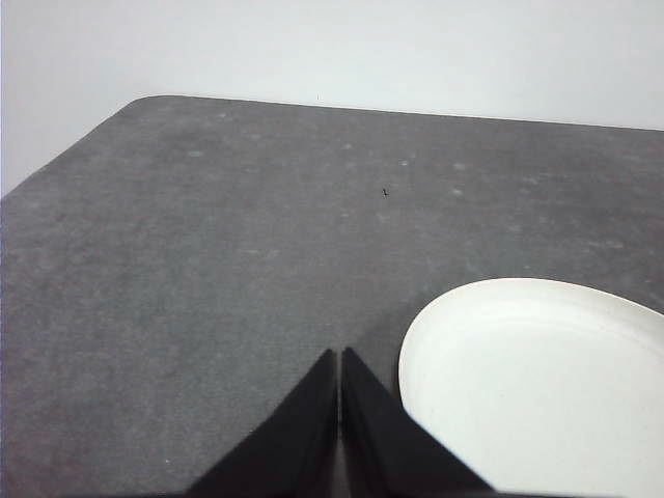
Pixel x=15, y=433 lies at roughly 22.7 cm from the camera.
The 3D distance between pixel x=106, y=126 and pixel x=519, y=233 comes to 50.3 cm.
From where the picture was taken, the white plate located at x=538, y=383 is about 27.7 cm away.
The Euclidean distance from pixel x=466, y=150 to the white plate located at x=538, y=383 measures 38.3 cm.
The camera is separated from pixel x=106, y=126 by 59.2 cm.
In camera coordinates, pixel x=519, y=233 has a depth of 42.7 cm.
Along the camera's viewing axis, pixel x=466, y=150 is 59.9 cm out.
Between pixel x=380, y=412 and pixel x=446, y=128, the one closer to the camera is pixel x=380, y=412.
